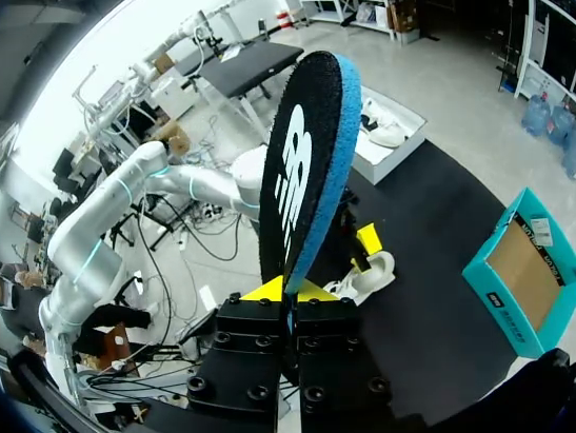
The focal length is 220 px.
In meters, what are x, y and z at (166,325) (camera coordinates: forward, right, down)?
(1.581, -1.053, 0.972)

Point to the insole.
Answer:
(304, 171)

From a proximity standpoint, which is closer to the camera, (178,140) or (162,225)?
(162,225)

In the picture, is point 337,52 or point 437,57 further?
point 337,52

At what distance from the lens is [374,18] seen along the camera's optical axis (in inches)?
92.52

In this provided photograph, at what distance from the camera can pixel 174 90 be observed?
2.767 m

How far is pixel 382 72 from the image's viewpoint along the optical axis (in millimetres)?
2043

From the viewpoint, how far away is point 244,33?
3.419 m

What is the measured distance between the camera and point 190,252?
1.818 meters

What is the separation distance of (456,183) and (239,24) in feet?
15.944

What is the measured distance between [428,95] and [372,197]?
1915 mm

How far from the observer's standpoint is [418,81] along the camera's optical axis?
180.0 centimetres

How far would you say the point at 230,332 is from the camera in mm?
81

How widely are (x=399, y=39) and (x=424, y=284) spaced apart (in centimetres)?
344.0

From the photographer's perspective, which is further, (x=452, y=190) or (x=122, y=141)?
(x=122, y=141)

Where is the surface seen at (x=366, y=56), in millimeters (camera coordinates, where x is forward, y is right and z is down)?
(2287, 1065, -2126)

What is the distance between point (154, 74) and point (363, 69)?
7.687ft

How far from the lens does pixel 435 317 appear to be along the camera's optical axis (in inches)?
18.10
